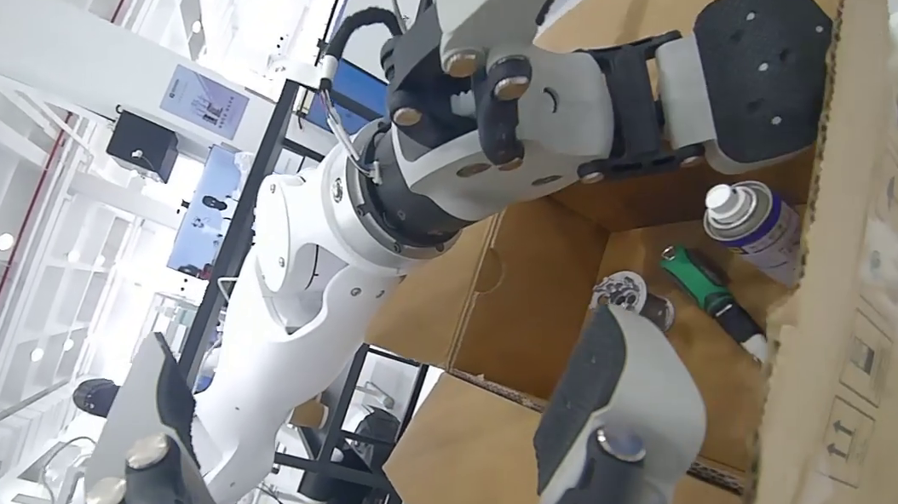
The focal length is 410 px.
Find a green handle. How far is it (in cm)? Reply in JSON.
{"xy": [687, 266], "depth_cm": 36.3}
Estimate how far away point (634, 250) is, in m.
0.46
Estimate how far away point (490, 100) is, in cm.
10.3
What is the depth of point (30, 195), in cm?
424.5
